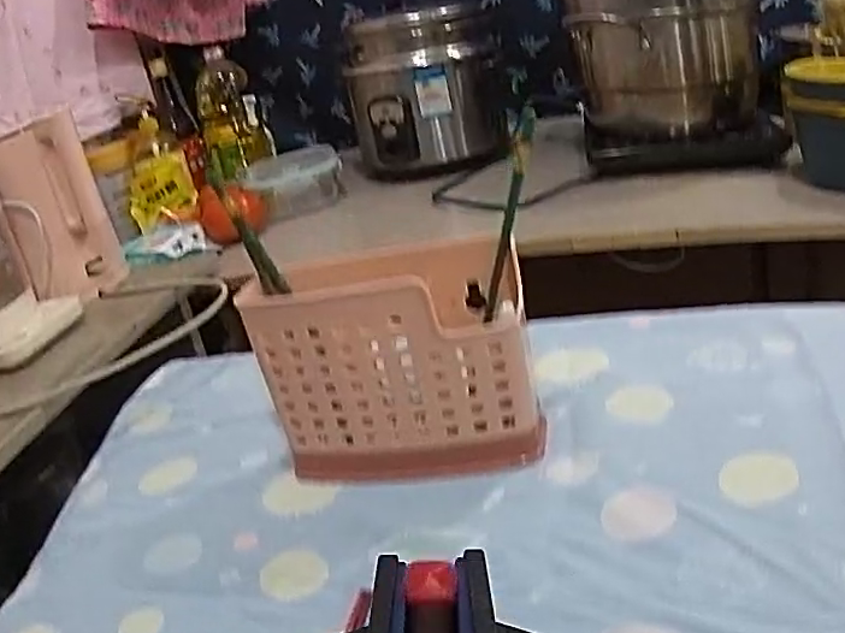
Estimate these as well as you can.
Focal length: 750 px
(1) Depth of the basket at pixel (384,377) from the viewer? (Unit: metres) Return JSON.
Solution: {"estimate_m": 0.486}
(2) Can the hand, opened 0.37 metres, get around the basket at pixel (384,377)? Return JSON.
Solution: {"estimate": true}
